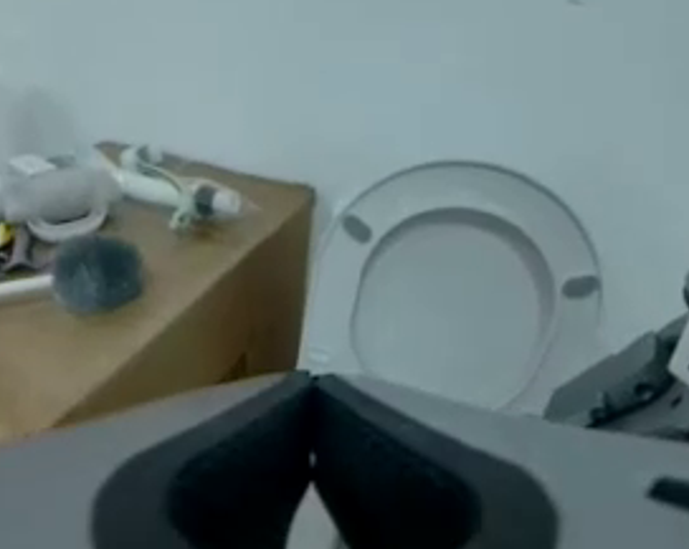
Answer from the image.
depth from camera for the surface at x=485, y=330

477 mm.

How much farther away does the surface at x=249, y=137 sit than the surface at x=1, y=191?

282 mm.

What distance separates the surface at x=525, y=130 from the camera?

549 mm.

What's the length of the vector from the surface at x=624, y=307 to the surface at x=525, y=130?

383 mm.

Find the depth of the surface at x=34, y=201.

423 mm.

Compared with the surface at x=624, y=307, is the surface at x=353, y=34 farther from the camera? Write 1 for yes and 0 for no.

0

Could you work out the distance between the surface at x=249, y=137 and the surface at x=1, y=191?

446 mm.

